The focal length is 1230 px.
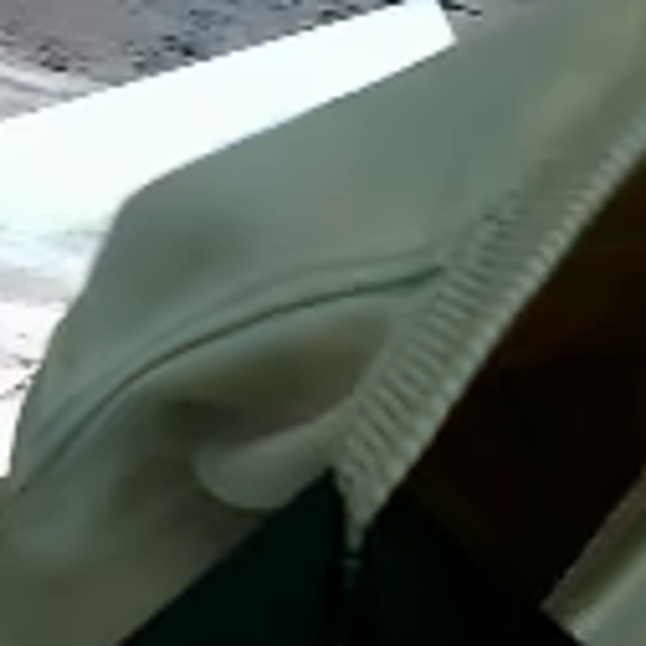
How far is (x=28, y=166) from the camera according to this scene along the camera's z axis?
0.500 meters

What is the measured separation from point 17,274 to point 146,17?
0.125 meters

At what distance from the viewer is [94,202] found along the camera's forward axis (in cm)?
50.3

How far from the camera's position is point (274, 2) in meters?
0.541

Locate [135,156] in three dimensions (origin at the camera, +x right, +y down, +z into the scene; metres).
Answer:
(-0.077, -0.069, 0.509)

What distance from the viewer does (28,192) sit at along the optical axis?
499 mm

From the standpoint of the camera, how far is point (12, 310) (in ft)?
1.606

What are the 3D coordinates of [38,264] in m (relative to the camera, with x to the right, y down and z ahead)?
(-0.114, -0.024, 0.495)

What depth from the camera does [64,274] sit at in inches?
19.55

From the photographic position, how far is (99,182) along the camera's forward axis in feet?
1.655

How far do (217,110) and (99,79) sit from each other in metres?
0.050

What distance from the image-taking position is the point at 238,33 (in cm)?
53.4

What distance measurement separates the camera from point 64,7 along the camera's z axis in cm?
52.0

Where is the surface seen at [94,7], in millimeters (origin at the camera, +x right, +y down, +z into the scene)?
(-97, -134, 523)
